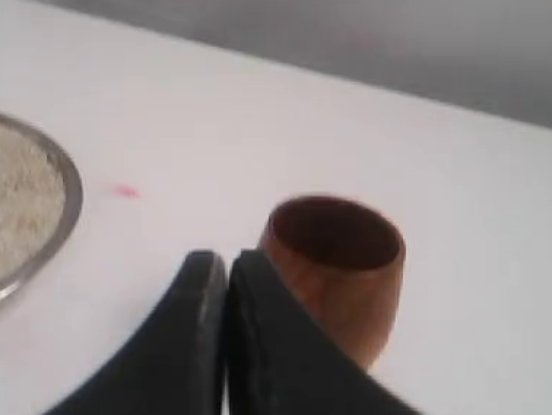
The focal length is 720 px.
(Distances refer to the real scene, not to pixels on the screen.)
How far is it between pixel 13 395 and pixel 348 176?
1.002ft

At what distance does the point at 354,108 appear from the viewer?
2.166 feet

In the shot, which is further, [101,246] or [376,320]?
[101,246]

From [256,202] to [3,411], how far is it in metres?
0.229

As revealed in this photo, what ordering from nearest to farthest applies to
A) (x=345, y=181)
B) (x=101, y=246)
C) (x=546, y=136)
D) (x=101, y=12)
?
1. (x=101, y=246)
2. (x=345, y=181)
3. (x=546, y=136)
4. (x=101, y=12)

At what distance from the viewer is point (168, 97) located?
613 millimetres

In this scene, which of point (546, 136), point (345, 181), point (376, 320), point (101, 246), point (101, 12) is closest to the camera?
point (376, 320)

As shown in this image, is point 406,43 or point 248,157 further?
point 406,43

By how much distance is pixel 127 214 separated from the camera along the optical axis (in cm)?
46.3

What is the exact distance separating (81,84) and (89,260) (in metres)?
0.240

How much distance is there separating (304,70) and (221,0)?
0.194m

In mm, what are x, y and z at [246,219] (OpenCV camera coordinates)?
(-20, 8, 482)

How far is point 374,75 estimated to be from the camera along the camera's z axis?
830 mm

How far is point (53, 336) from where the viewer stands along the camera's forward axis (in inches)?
14.33

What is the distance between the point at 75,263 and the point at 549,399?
0.265 metres

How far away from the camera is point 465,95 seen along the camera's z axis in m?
0.817

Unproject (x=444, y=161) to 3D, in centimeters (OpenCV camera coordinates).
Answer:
(13.8, -3.9, 60.6)

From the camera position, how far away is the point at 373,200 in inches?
20.99

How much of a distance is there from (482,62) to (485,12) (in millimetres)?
54

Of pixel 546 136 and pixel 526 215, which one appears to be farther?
pixel 546 136

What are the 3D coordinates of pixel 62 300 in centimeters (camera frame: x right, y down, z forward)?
(-11.5, 5.0, 38.7)

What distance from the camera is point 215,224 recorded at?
0.472 meters

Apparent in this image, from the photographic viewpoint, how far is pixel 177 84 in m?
0.638
